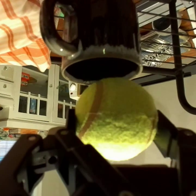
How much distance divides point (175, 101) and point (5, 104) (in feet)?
5.67

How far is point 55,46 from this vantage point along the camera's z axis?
0.477 feet

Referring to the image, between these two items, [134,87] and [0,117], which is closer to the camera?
[134,87]

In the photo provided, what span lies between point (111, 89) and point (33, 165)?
71 mm

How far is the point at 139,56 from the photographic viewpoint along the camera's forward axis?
0.17 meters

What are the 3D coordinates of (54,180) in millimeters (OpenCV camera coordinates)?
(-571, 1081, 2556)

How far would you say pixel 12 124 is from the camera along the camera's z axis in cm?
198.8

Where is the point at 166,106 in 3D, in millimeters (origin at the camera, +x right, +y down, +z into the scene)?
(701, 87, 2170)

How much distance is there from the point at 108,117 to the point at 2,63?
27.4cm

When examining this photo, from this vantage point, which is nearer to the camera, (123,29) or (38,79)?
(123,29)

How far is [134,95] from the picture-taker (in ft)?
0.46

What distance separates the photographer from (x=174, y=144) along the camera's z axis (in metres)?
0.12

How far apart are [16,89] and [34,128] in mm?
487

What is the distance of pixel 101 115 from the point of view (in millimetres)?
134

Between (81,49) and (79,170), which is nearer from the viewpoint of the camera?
(79,170)

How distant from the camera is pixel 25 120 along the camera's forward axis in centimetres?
212.4

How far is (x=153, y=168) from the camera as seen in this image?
99mm

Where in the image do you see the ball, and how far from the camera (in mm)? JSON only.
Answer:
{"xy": [114, 109], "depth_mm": 134}
